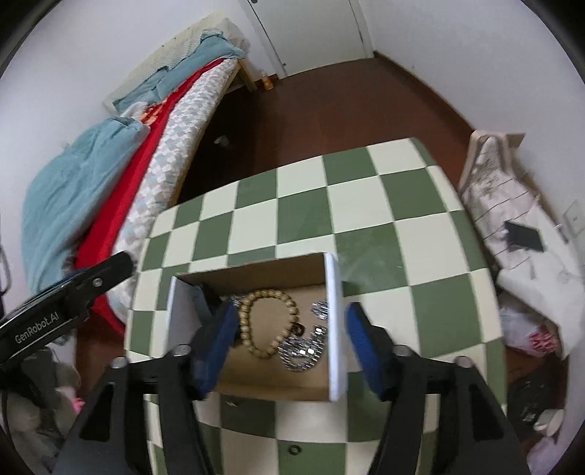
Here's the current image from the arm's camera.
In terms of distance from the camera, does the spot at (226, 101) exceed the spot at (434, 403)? Yes
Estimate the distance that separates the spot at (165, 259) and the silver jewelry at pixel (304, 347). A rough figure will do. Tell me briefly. Estimated: 29 centimeters.
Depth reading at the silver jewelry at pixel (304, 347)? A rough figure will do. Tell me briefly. Estimated at 22 centimeters.
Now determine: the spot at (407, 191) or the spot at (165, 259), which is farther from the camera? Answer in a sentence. The spot at (165, 259) lies farther out.
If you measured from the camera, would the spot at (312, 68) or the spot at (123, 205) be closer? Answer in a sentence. The nearer one is the spot at (123, 205).
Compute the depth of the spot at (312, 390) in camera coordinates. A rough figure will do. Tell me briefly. 18 centimeters, roughly.
